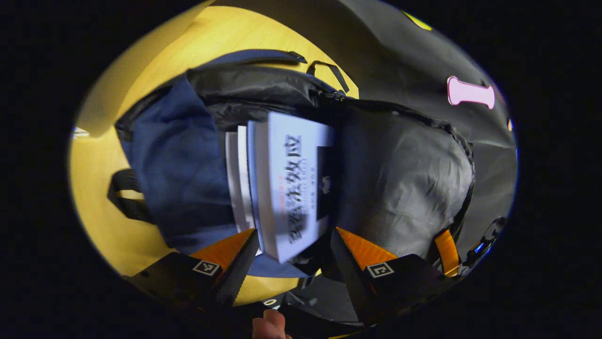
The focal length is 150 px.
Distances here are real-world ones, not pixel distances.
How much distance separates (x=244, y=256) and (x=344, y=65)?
20.73 inches

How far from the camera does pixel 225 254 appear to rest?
3.07 inches

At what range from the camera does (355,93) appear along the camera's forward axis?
0.413m

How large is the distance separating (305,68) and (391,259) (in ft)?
1.157

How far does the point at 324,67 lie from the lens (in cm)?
28.6

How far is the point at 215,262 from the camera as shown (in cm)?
6.6

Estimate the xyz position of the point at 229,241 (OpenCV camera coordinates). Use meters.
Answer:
(-0.058, 0.066, 0.099)

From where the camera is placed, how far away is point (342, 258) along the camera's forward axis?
92mm

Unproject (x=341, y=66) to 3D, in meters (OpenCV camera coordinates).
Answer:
(0.126, -0.364, 0.333)

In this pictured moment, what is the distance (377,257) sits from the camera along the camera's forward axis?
0.247 ft

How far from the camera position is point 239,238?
0.108 metres

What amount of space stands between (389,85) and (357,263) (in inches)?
20.80

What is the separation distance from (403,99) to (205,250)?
0.599m

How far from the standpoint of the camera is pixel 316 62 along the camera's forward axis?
26.5 centimetres

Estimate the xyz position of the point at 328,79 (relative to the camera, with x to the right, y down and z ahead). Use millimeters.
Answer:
(69, -256, 296)

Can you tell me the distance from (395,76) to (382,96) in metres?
0.111

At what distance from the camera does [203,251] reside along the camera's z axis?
0.248ft
